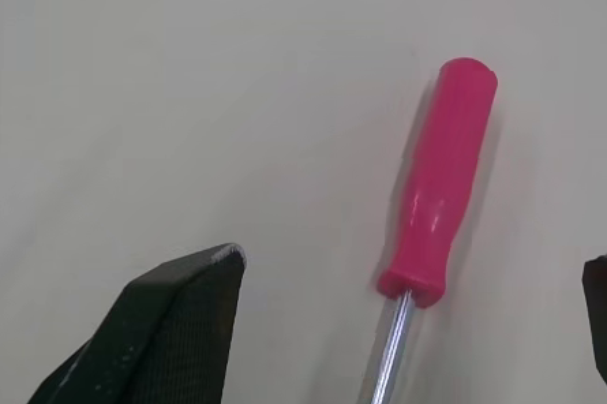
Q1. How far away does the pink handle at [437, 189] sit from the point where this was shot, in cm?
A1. That's 15.6 centimetres.

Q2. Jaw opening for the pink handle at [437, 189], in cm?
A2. 1.9 centimetres wide.

